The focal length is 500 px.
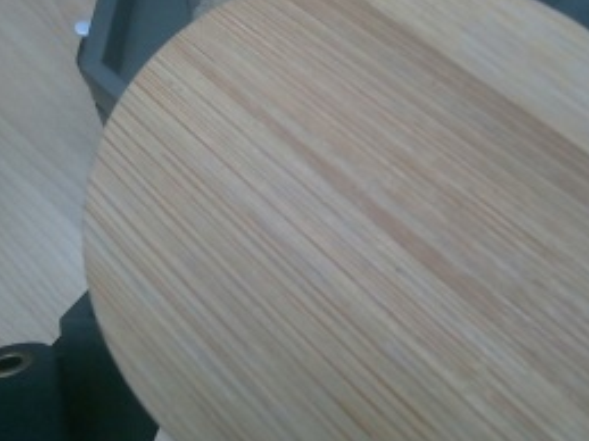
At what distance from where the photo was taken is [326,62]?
0.071m

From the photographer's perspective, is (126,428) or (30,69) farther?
(30,69)

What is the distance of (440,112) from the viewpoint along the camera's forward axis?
67 mm

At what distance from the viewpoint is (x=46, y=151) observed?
350 millimetres

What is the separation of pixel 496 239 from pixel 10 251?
0.321m

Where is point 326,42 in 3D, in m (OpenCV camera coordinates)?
(0.005, -0.026, 0.072)

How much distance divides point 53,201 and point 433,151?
0.319 m

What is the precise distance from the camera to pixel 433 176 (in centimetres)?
6.4

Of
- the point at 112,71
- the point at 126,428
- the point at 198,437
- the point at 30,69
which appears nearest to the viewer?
the point at 198,437

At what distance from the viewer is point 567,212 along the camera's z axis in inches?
2.43

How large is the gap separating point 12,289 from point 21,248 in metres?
0.027

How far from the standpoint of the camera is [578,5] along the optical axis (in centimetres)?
29.5

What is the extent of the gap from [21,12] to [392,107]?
44.9 centimetres

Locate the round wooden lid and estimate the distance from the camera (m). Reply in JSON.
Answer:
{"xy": [401, 235], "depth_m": 0.062}

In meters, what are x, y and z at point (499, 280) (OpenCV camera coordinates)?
(0.025, 0.007, 0.059)

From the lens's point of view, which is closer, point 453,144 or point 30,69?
point 453,144

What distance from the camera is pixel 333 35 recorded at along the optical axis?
72 millimetres

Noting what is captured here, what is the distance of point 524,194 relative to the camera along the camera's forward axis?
0.063 metres
